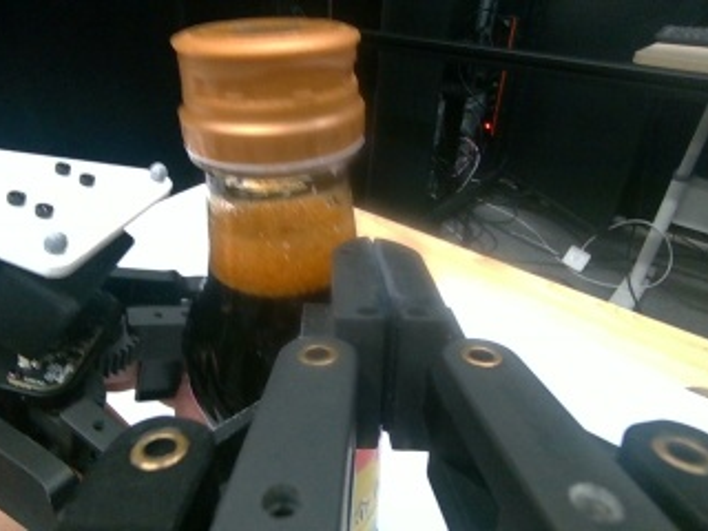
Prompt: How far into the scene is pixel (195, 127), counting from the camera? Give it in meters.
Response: Approximately 0.10 meters.

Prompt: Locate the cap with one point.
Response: (268, 91)

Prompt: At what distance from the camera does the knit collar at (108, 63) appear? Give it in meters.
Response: I don't see any knit collar in this image.

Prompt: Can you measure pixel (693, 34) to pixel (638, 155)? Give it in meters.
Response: Approximately 0.44 meters.

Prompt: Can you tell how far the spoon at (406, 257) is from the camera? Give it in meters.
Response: I can't see the spoon here.

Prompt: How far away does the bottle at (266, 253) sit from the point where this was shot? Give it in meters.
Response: Approximately 0.11 meters.

